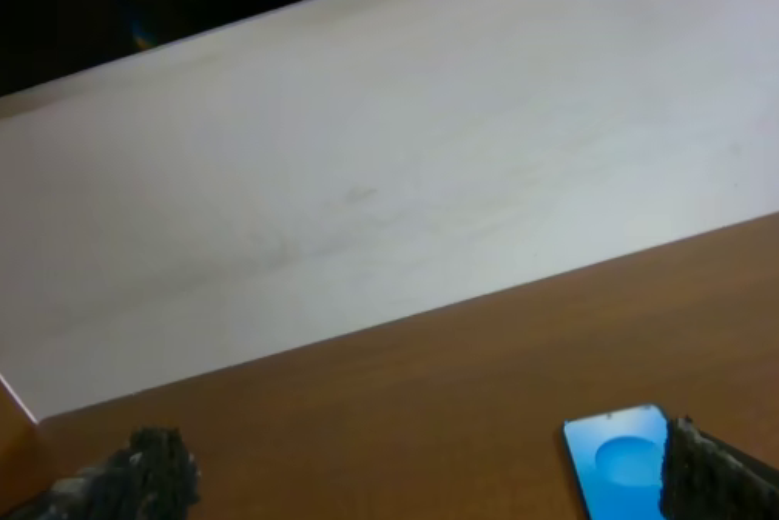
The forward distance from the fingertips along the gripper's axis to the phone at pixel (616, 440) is 0.203 m.
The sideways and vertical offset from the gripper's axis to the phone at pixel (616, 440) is 0.135 m to the right and 0.193 m down.
